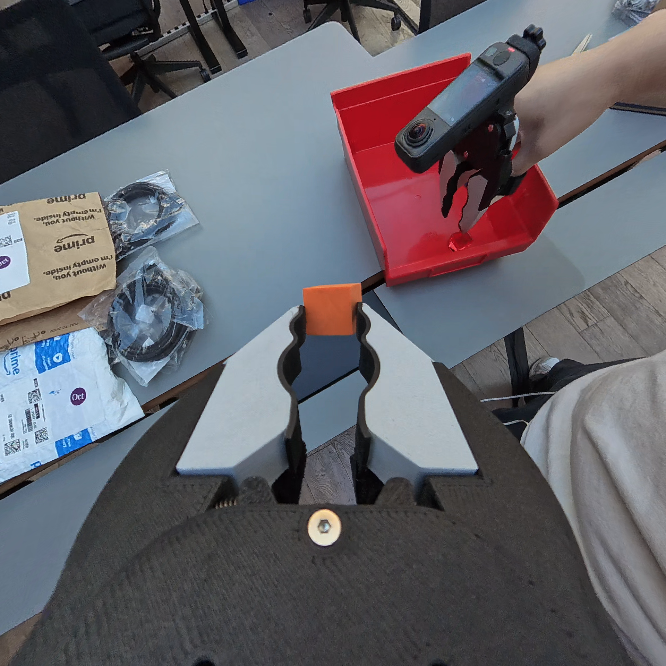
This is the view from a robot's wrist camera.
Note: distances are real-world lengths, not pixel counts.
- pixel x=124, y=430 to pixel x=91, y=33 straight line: 212.2 centimetres.
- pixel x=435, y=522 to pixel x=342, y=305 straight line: 10.6 centimetres.
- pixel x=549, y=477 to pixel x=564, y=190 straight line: 55.9 centimetres.
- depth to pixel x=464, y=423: 7.4 centimetres.
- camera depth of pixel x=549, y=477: 30.1 centimetres.
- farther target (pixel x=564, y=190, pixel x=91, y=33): Pixel x=91, y=33.
